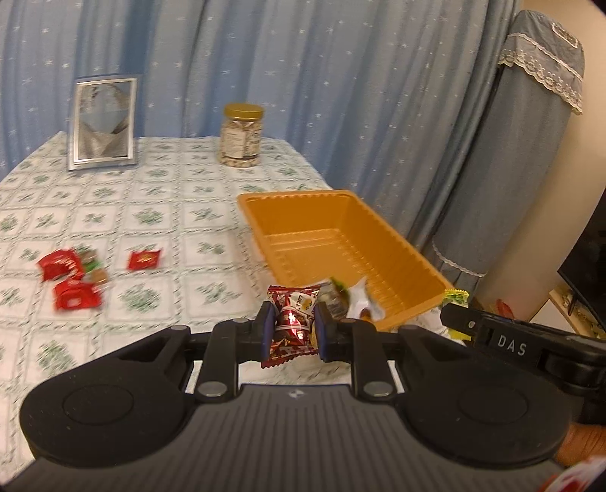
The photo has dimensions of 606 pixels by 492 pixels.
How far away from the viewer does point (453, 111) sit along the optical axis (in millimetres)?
1042

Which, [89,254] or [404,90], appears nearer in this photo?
[89,254]

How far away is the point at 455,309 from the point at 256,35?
2.916ft

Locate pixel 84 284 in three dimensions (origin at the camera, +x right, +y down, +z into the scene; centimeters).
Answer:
(-25.3, 5.3, 26.8)

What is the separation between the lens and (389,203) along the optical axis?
1366 mm

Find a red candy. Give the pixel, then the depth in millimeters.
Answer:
[292, 326], 137 millimeters

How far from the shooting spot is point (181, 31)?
575 millimetres

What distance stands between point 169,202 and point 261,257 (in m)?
0.208

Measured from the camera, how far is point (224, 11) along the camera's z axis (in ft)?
1.976

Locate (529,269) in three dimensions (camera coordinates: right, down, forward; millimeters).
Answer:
(1279, 162, 1152)

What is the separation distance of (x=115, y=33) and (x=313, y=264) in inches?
33.29

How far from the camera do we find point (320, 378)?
27.2cm

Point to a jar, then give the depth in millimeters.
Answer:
(241, 135), 604 millimeters

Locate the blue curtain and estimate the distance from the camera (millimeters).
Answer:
(303, 68), 806 millimeters

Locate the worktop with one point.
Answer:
(152,212)

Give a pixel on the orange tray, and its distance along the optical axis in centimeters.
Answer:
[303,216], 47.1 centimeters

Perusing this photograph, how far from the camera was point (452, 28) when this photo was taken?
0.841 m

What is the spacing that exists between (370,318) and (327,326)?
19.2 cm

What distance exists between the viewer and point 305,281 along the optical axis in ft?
1.280

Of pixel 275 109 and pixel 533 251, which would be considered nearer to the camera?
pixel 275 109

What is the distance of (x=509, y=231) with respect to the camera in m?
1.063

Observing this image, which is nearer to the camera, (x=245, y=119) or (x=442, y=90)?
(x=245, y=119)
